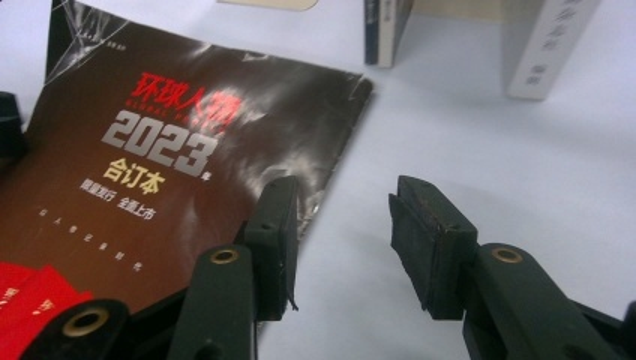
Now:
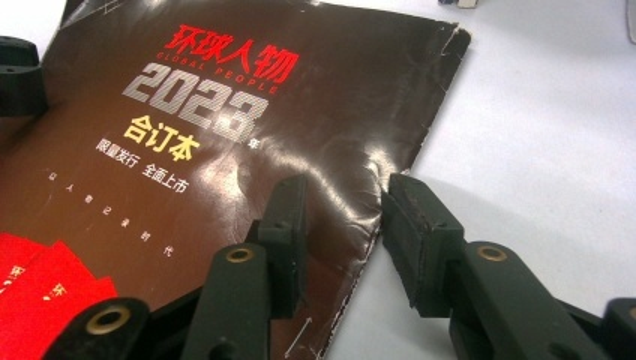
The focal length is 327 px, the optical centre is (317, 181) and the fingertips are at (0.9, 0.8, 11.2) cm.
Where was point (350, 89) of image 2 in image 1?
[280, 129]
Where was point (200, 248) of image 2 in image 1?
[163, 263]
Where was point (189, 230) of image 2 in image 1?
[155, 249]
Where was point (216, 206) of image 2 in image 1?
[177, 228]
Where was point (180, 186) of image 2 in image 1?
[148, 214]
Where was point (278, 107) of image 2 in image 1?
[225, 145]
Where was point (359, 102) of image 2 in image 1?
[287, 139]
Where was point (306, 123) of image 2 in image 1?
[247, 157]
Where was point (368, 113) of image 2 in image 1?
[294, 147]
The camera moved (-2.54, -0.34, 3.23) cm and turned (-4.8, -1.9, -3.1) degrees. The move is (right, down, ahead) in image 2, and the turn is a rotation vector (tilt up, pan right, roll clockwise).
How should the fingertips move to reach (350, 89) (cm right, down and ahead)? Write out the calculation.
Match in image 1: (280, 129)
Lens distortion: small
With the camera's turn undone = (280, 129) rotated by (4.8, 1.9, 3.1) degrees = (294, 99)
Shift in x = 294 − 350 = -56 px
Pixels from centre = 294 − 317 = -23 px
Depth = (focal length × move right − pixels from centre × move ahead) ÷ shift = (327 × (-2.54) − (-23) × 3.23) ÷ (-56) = (-830.58 − (-74.29)) ÷ (-56) = -756.29 ÷ (-56) = 13.5 cm
Right of the camera = (x − centre x) × depth ÷ focal length = (350 − 317) × 13.5 ÷ 327 = 1.4 cm
Down from the camera = (y − centre y) × depth ÷ focal length = (89 − 181) × 13.5 ÷ 327 = -3.8 cm
Offset = (right, down, depth) − fingertips = (1.4, -3.8, 13.5) − (0.9, 0.8, 11.2) = (0.5, -4.6, 2.3) cm
Would closing now pinch that exact spot? no
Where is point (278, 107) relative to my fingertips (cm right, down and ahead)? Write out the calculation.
Match in image 1: (225, 145)
Lens distortion: small
With the camera's turn undone = (225, 145) rotated by (4.8, 1.9, 3.1) degrees = (238, 113)
Shift in x = 238 − 278 = -40 px
Pixels from centre = 238 − 317 = -79 px
Depth = (focal length × move right − pixels from centre × move ahead) ÷ shift = (327 × (-2.54) − (-79) × 3.23) ÷ (-40) = (-830.58 − (-255.17)) ÷ (-40) = -575.41 ÷ (-40) = 14.4 cm
Right of the camera = (x − centre x) × depth ÷ focal length = (278 − 317) × 14.4 ÷ 327 = -1.7 cm
Down from the camera = (y − centre y) × depth ÷ focal length = (107 − 181) × 14.4 ÷ 327 = -3.3 cm
Offset = (right, down, depth) − fingertips = (-1.7, -3.3, 14.4) − (0.9, 0.8, 11.2) = (-2.6, -4.1, 3.2) cm
Would closing now pinch that exact spot? no
